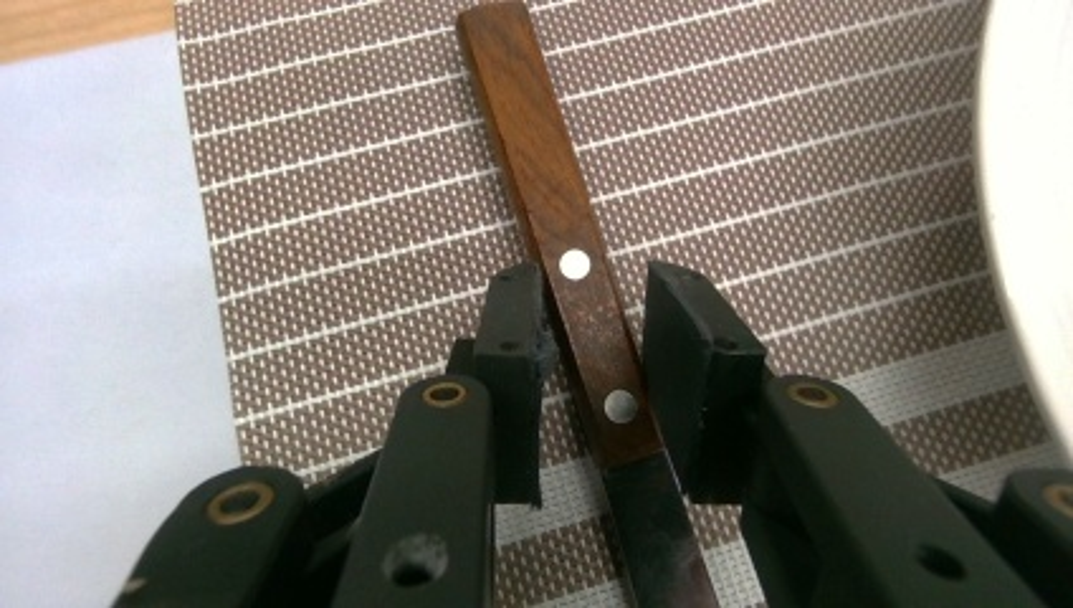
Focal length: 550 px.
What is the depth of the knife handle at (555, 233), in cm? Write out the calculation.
Real size ≈ 1.3 cm
Opposite edges: (526, 243), (596, 221)
Apparent size = √((596 − 526)² + (243 − 221)²) = 73 px
Depth = focal length × real size ÷ apparent size = 550 × 1.3 ÷ 73 = 9.8 cm
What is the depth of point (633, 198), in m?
0.120
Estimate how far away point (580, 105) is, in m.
0.126
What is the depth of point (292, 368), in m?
0.112
